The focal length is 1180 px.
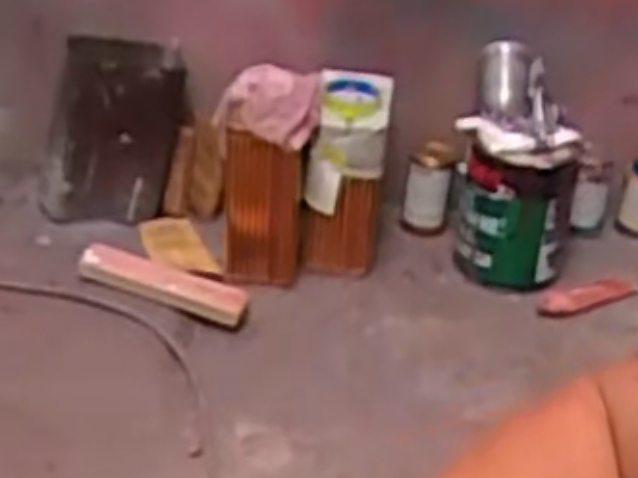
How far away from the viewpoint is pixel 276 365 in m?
1.48

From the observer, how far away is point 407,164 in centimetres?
170.5

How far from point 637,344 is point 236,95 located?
626mm

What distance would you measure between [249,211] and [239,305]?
4.98 inches

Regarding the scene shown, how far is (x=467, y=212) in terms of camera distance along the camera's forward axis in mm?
1620

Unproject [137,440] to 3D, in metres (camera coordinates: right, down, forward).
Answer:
(-0.199, 0.221, 1.285)

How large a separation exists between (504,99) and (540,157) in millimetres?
94

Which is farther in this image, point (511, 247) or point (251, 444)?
point (511, 247)

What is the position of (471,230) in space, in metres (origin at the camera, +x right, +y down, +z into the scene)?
(0.211, -0.012, 1.629)

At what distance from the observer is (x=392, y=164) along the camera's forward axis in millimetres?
1690

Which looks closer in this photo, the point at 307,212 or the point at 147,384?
the point at 147,384

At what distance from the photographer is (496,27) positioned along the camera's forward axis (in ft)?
5.96

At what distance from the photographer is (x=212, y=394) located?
1.40m

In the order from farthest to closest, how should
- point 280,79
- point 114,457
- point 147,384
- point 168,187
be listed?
point 168,187
point 280,79
point 147,384
point 114,457

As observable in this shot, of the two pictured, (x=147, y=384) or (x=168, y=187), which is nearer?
(x=147, y=384)

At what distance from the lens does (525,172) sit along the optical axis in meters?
1.60

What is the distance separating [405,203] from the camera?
5.678 ft

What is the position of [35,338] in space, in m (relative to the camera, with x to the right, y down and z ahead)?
(-0.340, 0.119, 1.415)

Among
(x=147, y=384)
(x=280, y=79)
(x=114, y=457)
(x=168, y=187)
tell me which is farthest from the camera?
(x=168, y=187)

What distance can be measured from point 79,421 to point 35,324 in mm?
190

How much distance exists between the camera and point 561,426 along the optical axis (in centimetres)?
43.4

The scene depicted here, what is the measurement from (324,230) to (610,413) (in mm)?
1207

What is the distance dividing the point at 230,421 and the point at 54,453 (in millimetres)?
208
